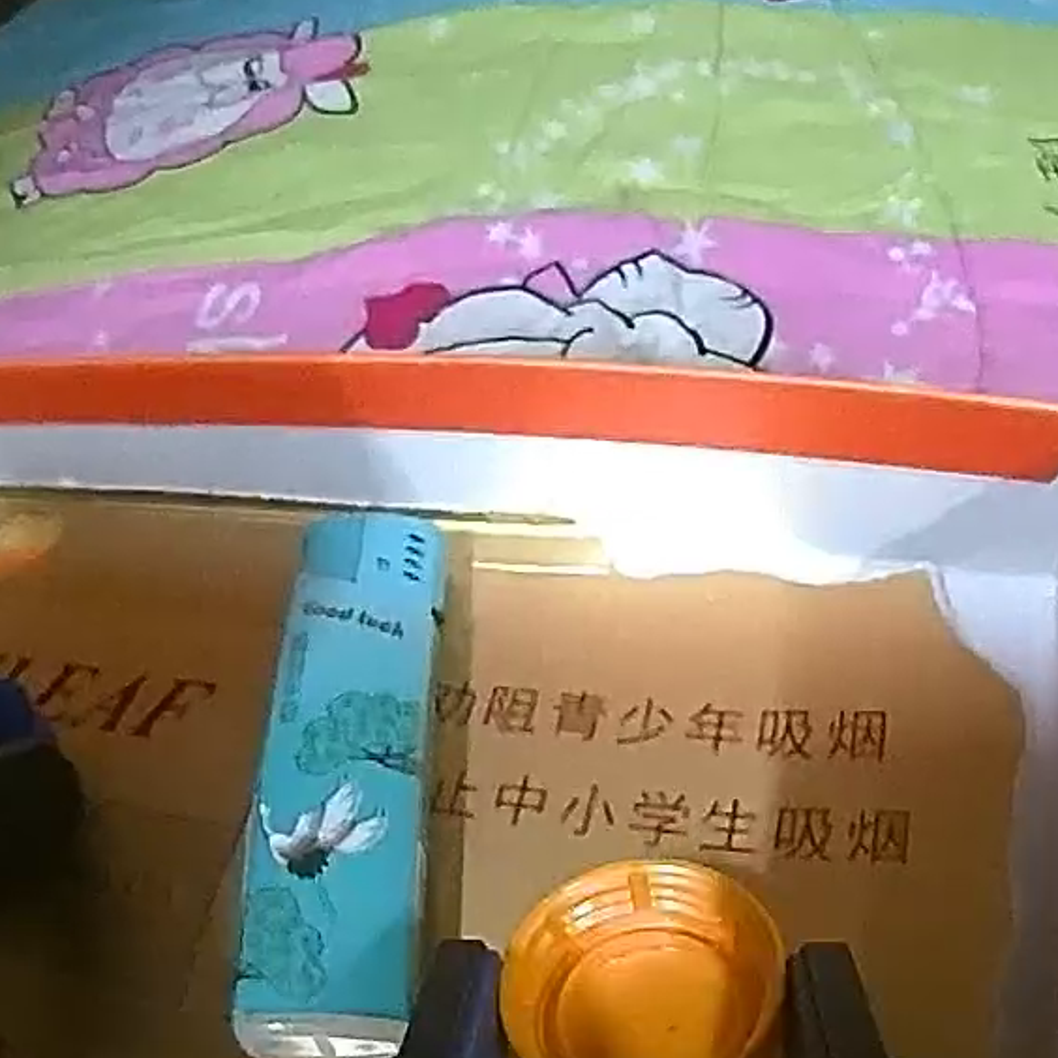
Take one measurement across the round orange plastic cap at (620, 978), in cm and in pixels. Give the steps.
Actual size: about 3.0 cm
Opposite edges: (517, 927), (762, 1049)
Size in pixels = sqrt((762 - 517)^2 + (1049 - 927)^2) = 274 px
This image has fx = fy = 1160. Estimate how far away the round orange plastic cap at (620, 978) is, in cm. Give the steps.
Depth = focal length * actual size / size in pixels = 1160 * 3.0 / 274 = 12.7 cm
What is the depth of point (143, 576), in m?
0.183
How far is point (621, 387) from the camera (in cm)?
15.7
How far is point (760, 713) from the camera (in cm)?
15.6
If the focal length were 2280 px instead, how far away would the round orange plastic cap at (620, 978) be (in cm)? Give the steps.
Depth = focal length * actual size / size in pixels = 2280 * 3.0 / 274 = 25.0 cm
